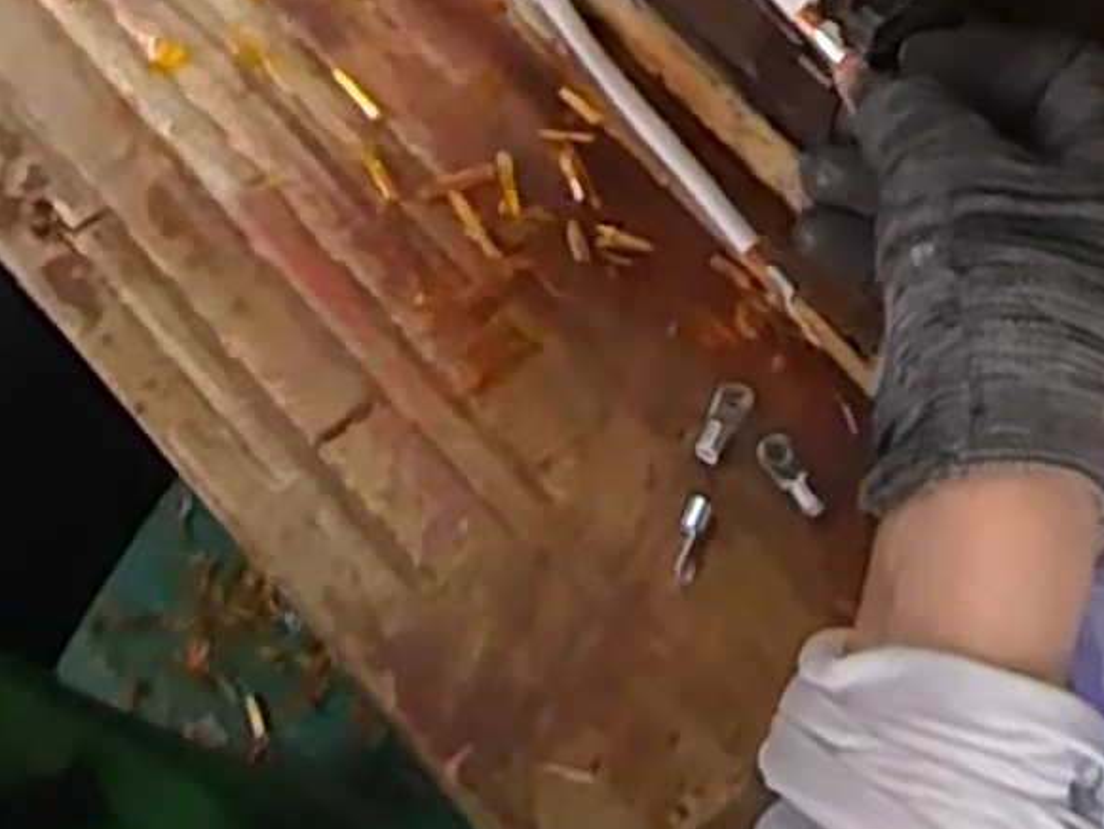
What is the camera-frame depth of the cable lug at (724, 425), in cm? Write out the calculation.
Edge pixels: (743, 384), (696, 461)
True size across the view ≈ 2.9 cm
Size in the image = √((743 − 696)² + (461 − 384)²) = 90 px
Focal length ≈ 1490 px
Distance = focal length × true size ÷ size in the image = 1490 × 2.9 ÷ 90 = 48.0 cm
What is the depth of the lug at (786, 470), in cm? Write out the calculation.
Edge pixels: (766, 434), (814, 520)
True size across the view ≈ 3.1 cm
Size in the image = √((814 − 766)² + (520 − 434)²) = 98 px
Distance = focal length × true size ÷ size in the image = 1490 × 3.1 ÷ 98 = 47.1 cm
